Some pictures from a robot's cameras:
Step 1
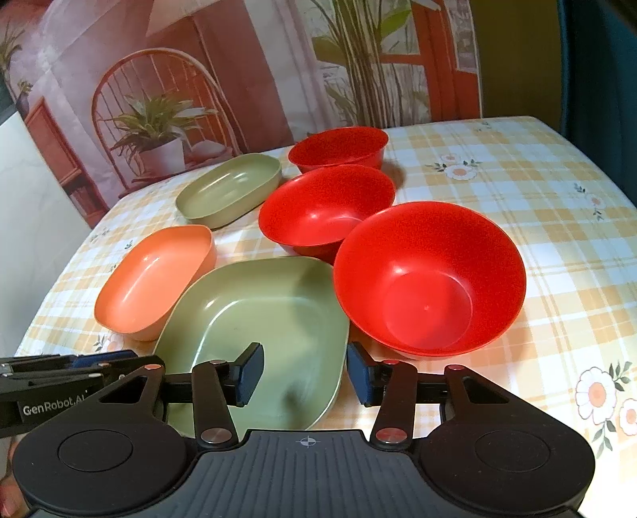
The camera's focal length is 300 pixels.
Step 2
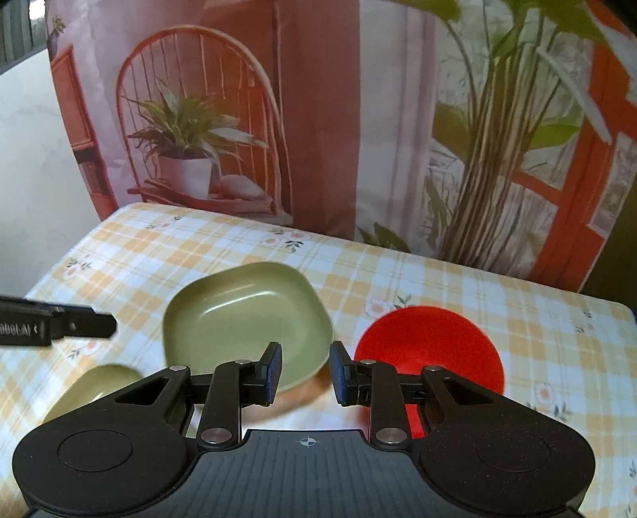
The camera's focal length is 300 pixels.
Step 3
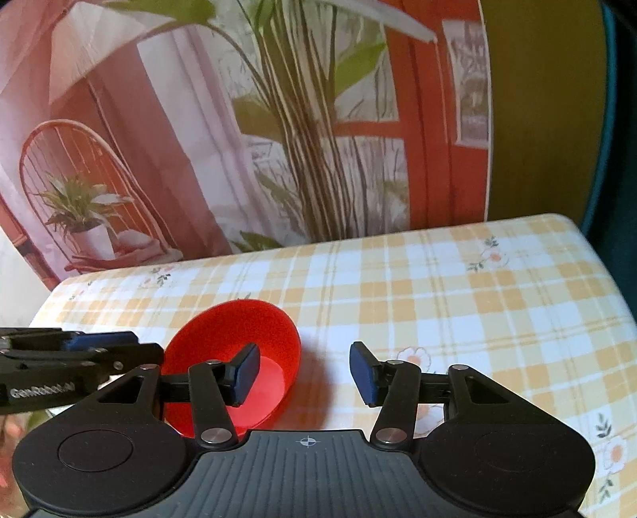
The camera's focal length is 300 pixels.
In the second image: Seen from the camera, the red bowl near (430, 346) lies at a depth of 24.0 cm.
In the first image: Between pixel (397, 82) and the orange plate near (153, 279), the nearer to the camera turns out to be the orange plate near (153, 279).
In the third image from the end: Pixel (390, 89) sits 45.4 cm from the camera.
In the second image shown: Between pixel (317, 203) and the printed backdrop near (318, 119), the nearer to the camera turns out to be the printed backdrop near (318, 119).
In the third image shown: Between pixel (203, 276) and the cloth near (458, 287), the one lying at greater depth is pixel (203, 276).
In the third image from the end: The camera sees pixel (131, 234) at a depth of 44.2 cm.
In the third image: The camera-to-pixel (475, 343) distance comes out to 20.4 cm.
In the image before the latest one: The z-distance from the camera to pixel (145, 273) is 35.3 cm.
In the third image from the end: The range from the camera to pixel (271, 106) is 52.7 cm.
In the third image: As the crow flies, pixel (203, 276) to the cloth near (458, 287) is 29.4 cm.
